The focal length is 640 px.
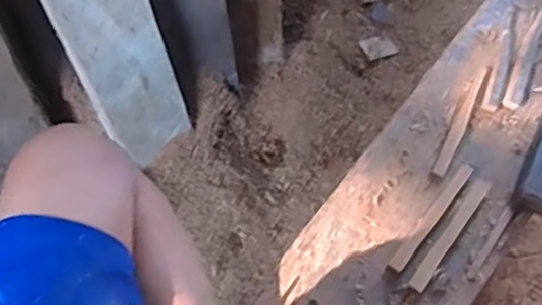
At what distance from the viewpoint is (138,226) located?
0.586m

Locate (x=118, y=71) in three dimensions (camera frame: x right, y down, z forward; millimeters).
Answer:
(-217, -117, 903)

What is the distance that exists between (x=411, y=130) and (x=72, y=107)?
0.533 meters

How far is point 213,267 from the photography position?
1.020m

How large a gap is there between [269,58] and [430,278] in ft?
2.077

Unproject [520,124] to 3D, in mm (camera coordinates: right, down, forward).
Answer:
(274, -31, 701)

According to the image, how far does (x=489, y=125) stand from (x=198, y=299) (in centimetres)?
36.6

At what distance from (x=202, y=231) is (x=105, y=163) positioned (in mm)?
465

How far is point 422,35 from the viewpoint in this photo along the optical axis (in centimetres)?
128.4

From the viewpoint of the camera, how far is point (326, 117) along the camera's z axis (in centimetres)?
116.1

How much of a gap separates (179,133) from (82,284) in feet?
1.788

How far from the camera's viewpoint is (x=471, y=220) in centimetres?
66.5

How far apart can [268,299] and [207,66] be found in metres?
0.509

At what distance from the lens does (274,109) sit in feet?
3.957

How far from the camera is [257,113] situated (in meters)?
1.207

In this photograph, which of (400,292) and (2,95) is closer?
(400,292)

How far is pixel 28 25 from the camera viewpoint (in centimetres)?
88.5

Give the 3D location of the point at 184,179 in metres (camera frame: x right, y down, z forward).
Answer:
(-0.146, 0.044, 1.069)

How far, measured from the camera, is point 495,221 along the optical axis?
664mm
